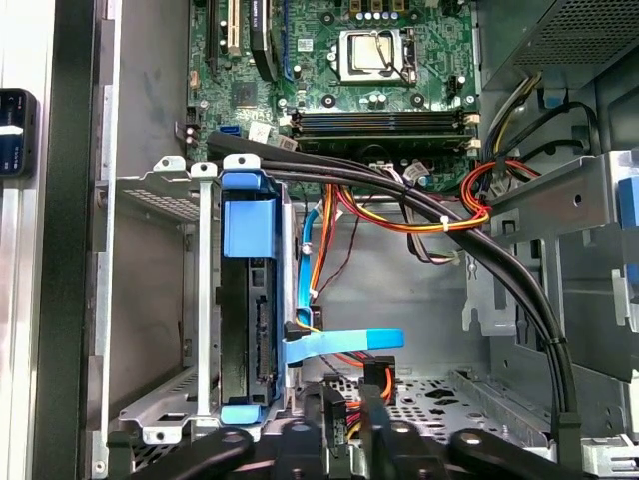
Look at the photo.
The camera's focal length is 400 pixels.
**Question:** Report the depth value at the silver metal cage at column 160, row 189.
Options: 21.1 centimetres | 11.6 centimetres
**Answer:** 21.1 centimetres

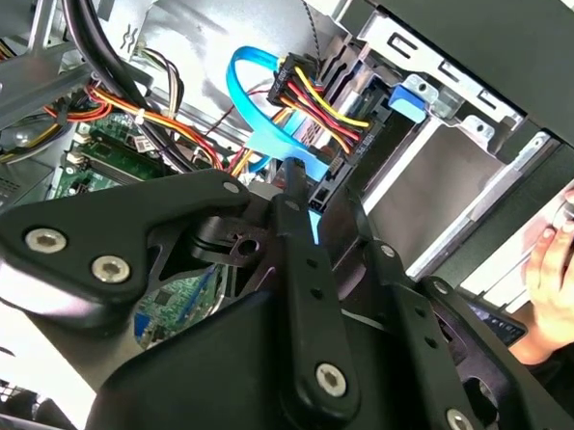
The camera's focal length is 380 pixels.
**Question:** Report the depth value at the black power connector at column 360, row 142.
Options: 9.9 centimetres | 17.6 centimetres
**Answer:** 17.6 centimetres

